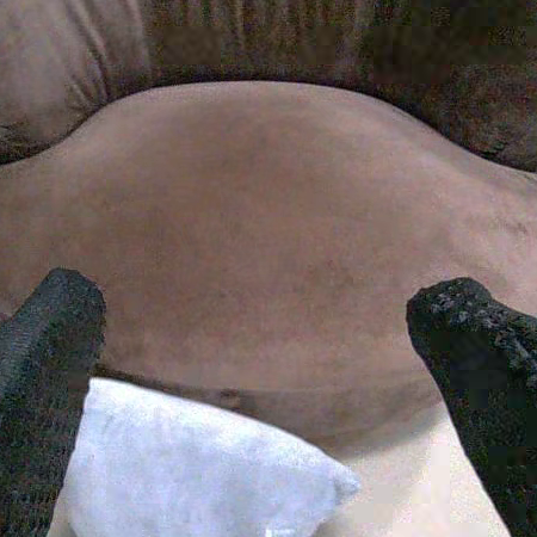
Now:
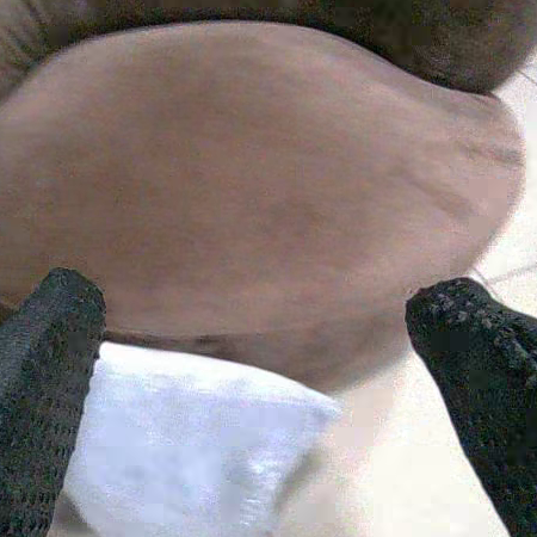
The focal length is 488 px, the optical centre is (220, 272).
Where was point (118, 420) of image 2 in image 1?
[133, 467]
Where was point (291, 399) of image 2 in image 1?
[309, 464]
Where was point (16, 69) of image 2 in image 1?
[77, 114]
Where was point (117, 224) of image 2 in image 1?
[154, 269]
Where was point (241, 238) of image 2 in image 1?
[274, 294]
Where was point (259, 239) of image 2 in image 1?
[292, 297]
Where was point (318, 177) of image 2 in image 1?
[356, 241]
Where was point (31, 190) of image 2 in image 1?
[77, 228]
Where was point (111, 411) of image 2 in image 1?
[127, 456]
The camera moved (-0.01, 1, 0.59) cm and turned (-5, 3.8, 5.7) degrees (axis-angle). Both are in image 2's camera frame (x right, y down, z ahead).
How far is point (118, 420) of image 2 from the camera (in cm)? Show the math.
Match in image 1: (133, 467)
Lens distortion: small
With the camera's turn undone = (133, 467) rotated by (5, -3.8, -5.7) degrees = (120, 430)
Shift in y = 430 - 420 = 10 px
Pixels from centre = 430 - 272 = 158 px
Depth = (focal length × move down - pixels from centre × move ahead) / shift = (488 × 1 - 158 × 0.59) / 10 = (488 - 93.22) / 10 = 394.78 / 10 = 39.5 cm
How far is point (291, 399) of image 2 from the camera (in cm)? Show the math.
Match in image 1: (309, 464)
Lens distortion: small
With the camera's turn undone = (309, 464) rotated by (5, -3.8, -5.7) degrees = (290, 407)
Shift in y = 407 - 399 = 8 px, too small to triangulate
Depth by eye ≈ 38.4 cm
